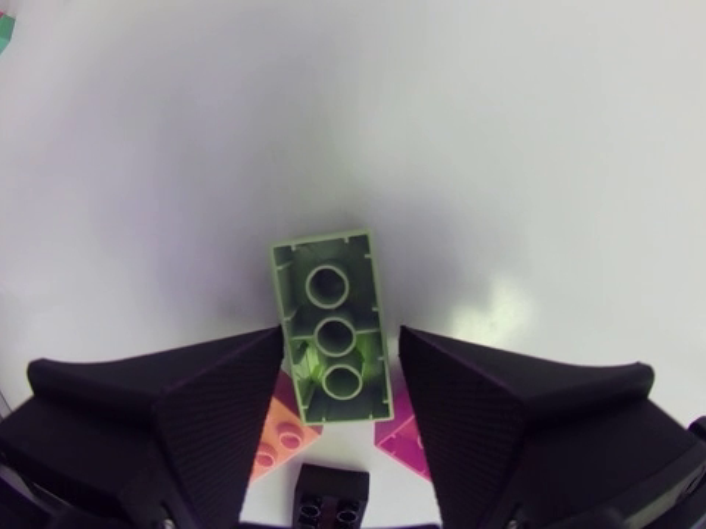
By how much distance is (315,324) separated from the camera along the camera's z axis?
11.4 centimetres

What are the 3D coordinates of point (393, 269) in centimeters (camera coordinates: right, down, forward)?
(1.4, 0.2, 12.0)

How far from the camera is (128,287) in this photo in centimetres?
12.9

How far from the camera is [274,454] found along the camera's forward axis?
111mm

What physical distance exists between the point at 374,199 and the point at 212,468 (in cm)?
10.0

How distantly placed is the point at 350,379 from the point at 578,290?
9.8 cm

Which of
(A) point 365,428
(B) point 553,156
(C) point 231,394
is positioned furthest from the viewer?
(A) point 365,428

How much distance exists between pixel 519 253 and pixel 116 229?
0.563 feet

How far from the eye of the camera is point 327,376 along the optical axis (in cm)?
10.6

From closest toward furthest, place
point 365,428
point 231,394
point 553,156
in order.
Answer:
point 231,394 → point 553,156 → point 365,428

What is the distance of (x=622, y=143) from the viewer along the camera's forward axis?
10.6 centimetres

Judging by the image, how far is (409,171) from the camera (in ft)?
0.376

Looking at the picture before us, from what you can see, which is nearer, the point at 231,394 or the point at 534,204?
the point at 231,394

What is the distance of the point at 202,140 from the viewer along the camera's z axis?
0.118m

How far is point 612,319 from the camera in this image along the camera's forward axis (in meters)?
0.117

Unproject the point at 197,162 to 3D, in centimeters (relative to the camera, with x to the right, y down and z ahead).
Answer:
(-6.2, -4.0, 11.9)

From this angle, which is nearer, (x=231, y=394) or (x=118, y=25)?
(x=231, y=394)

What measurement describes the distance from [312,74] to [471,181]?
2.83 inches

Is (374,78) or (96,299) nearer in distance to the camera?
(374,78)

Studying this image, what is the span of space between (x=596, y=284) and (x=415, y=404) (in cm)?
9.1

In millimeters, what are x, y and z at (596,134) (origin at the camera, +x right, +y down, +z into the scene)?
(104, -53, 107)

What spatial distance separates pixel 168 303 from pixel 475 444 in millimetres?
126

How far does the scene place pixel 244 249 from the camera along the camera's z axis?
12.2 centimetres
